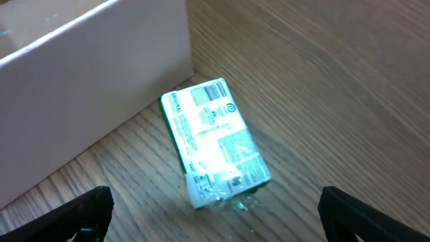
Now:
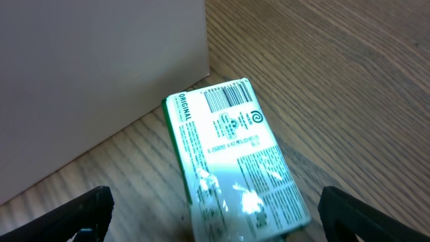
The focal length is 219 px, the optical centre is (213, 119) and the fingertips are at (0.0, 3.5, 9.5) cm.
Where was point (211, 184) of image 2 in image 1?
[200, 158]
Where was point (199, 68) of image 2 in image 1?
[185, 70]
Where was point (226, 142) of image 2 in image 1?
[209, 128]
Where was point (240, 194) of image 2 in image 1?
[220, 163]
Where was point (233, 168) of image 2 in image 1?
[215, 146]
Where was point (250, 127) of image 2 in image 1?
[226, 115]
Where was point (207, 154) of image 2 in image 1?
[196, 137]
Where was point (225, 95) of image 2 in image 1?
[206, 92]
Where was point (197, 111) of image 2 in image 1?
[186, 106]
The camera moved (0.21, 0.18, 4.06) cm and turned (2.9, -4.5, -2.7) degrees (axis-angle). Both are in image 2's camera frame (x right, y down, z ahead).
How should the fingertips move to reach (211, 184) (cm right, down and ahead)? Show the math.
Match in image 1: (200, 158)
Lens distortion: small
With the camera's turn undone = (200, 158) rotated by (-2.9, 4.5, 2.7) degrees = (215, 169)
Shift in y = 169 - 184 = -15 px
Pixels from centre = 169 - 119 = 50 px
Depth = (focal length * move down - pixels from centre * move ahead) / shift = (219 * 0.18 - 50 * 4.06) / (-15) = (39.42 - 203) / (-15) = -163.58 / (-15) = 10.9 cm
Right of the camera = (x - centre x) * depth / focal length = (211 - 213) * 10.9 / 219 = -0.1 cm
Down from the camera = (y - centre y) * depth / focal length = (184 - 119) * 10.9 / 219 = 3.2 cm
From the fingertips = (right, down, depth) - fingertips = (-0.1, 3.2, 10.9) - (0.0, 3.5, 9.5) = (-0.1, -0.3, 1.4) cm
If I closed now, would that point be between the fingertips? maybe
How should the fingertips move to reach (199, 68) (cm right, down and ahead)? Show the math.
Match in image 1: (185, 70)
Lens distortion: small
With the camera's turn undone = (185, 70) rotated by (-2.9, 4.5, 2.7) degrees = (205, 81)
Shift in y = 81 - 68 = 13 px
Pixels from centre = 81 - 119 = -38 px
Depth = (focal length * move down - pixels from centre * move ahead) / shift = (219 * 0.18 - (-38) * 4.06) / 13 = (39.42 - (-154.28)) / 13 = 193.7 / 13 = 14.9 cm
Right of the camera = (x - centre x) * depth / focal length = (199 - 213) * 14.9 / 219 = -1.0 cm
Down from the camera = (y - centre y) * depth / focal length = (68 - 119) * 14.9 / 219 = -3.5 cm
From the fingertips = (right, down, depth) - fingertips = (-1.0, -3.5, 14.9) - (0.0, 3.5, 9.5) = (-1.0, -7.0, 5.4) cm
If I closed now, would that point be between the fingertips? no
